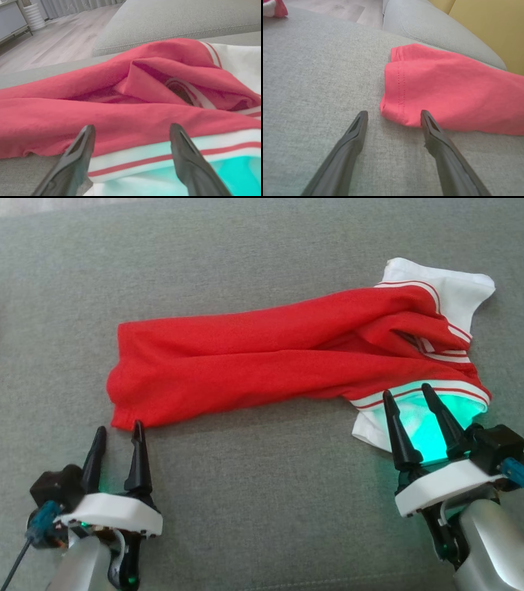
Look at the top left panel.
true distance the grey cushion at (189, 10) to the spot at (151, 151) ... 536mm
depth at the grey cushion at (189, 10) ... 551mm
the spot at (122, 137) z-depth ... 134mm
